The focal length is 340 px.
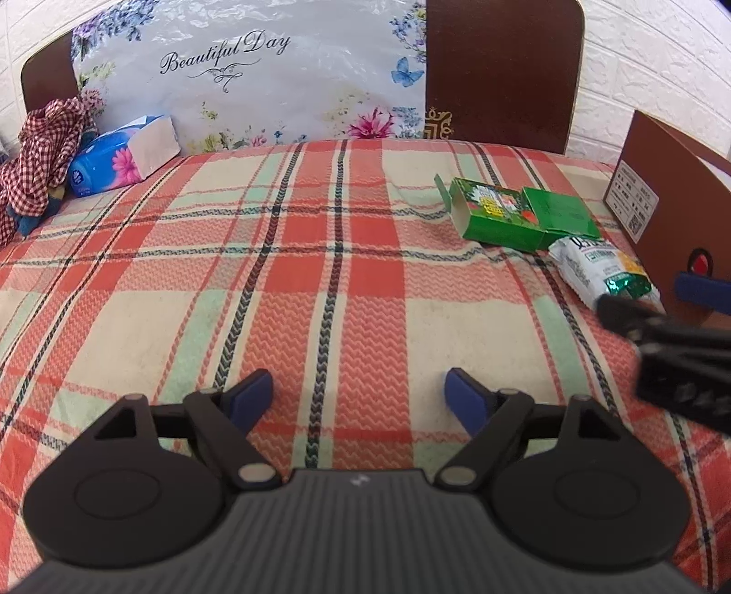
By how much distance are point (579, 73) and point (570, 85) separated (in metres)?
0.024

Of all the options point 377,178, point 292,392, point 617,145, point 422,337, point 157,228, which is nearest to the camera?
point 292,392

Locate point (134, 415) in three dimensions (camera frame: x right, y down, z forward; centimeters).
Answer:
(-6.0, 3.3, 7.4)

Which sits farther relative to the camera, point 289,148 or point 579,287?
point 289,148

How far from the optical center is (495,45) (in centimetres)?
29.2

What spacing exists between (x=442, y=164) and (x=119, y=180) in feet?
1.198

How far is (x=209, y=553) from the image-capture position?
0.038 m

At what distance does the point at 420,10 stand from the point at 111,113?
1.381ft

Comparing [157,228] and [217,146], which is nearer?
[157,228]

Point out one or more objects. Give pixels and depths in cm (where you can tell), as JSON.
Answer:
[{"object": "red checked cloth", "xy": [41, 160]}, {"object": "green boxes", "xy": [498, 210], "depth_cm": 21.8}, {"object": "packet", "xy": [599, 270], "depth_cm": 16.7}, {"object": "brown headboard", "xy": [503, 69], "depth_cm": 31.2}, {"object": "floral cushion", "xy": [274, 78], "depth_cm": 33.1}, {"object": "blue tissue pack", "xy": [119, 160], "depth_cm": 29.7}]

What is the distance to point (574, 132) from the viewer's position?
0.377 meters

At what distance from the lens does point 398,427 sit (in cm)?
13.7

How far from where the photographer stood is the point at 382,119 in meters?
0.370

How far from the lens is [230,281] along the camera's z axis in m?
0.201

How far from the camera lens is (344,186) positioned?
28.1cm

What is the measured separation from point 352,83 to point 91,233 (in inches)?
12.79

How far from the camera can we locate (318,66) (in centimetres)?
32.3

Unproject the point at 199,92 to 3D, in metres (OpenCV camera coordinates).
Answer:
(-0.193, -0.250, 0.335)
